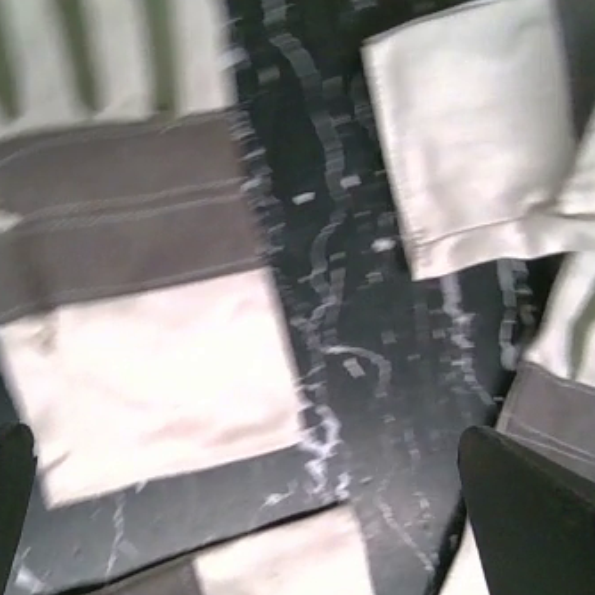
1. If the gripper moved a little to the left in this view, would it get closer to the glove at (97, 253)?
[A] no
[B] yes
B
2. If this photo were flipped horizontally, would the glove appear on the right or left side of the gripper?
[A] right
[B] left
A
